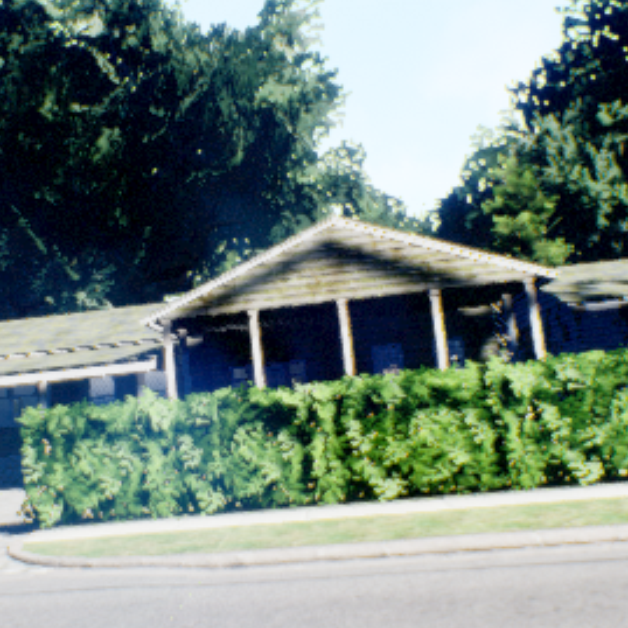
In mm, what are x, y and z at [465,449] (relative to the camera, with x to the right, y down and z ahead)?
(2009, 1866, 10594)

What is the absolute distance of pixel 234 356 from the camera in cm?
2476

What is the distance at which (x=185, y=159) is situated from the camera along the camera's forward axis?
5473cm

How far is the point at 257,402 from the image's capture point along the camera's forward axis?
35.3 feet

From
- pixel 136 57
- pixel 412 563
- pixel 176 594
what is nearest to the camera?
pixel 176 594

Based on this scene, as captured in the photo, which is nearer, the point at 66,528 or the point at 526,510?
the point at 526,510

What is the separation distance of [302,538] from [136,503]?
362 centimetres

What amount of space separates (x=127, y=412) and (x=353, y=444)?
3336 mm

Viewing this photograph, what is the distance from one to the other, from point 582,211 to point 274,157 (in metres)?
20.8

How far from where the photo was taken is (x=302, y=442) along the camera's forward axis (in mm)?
10734

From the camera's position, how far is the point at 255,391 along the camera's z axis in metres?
10.8

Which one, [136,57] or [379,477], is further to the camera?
[136,57]

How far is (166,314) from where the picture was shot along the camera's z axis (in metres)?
20.7

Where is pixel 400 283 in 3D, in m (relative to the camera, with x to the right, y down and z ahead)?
(2.25, -0.82, 21.13)

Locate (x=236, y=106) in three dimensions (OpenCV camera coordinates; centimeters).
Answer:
(-573, -1475, 5304)

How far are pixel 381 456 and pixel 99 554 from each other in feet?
14.5

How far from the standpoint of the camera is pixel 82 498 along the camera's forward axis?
412 inches

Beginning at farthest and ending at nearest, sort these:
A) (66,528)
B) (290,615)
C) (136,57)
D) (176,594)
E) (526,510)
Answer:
(136,57) → (66,528) → (526,510) → (176,594) → (290,615)

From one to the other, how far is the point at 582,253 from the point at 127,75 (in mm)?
35003

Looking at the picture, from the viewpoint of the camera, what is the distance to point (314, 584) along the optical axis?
6053 millimetres

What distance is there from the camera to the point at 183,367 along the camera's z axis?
23.4 metres

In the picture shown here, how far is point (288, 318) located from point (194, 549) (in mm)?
16342

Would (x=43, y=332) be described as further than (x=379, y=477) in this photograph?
Yes
